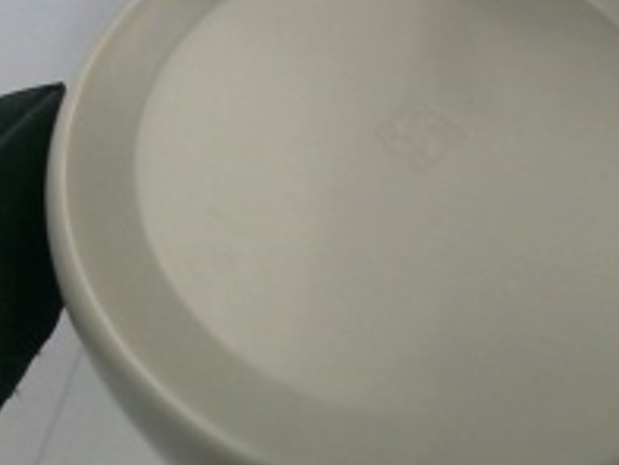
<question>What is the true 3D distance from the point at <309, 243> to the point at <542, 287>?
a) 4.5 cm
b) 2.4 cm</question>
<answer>b)</answer>
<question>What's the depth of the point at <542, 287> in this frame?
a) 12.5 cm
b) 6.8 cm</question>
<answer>b)</answer>
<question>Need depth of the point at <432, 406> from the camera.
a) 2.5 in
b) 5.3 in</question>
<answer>a)</answer>
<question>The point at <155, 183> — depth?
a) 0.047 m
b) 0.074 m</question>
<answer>b)</answer>
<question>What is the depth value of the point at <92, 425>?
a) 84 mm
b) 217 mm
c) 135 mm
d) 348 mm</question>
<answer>b)</answer>
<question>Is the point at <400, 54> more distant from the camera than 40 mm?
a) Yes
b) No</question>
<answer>a)</answer>
